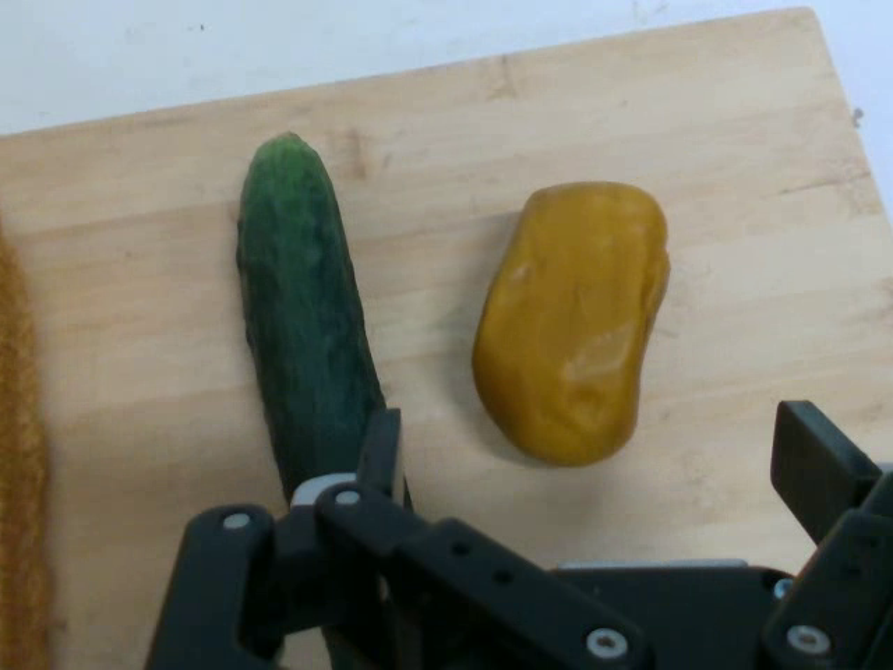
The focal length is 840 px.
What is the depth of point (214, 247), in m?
0.317
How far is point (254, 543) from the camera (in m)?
0.123
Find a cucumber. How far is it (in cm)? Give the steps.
Position in the image: (304, 324)
Edge pixels: (246, 325), (359, 299)
Apparent size = sqrt((359 - 246)^2 + (325 - 299)^2) = 116 px
Actual size: about 3.7 cm
Distance = focal length * actual size / apparent size = 840 * 3.7 / 116 = 26.8 cm
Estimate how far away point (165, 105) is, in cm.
36.0
